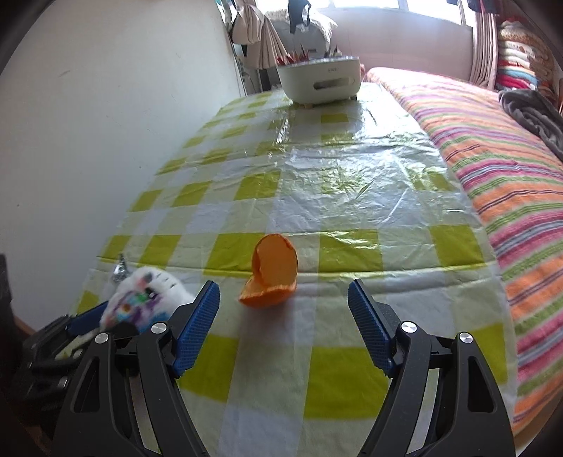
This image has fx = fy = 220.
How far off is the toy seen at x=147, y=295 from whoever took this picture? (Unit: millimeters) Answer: 142
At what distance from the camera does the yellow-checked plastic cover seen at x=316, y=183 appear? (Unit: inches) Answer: 10
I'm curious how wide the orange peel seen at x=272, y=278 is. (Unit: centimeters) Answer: 4
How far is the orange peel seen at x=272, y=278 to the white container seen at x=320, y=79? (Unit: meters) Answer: 0.47
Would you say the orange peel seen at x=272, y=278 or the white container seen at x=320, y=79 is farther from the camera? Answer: white container
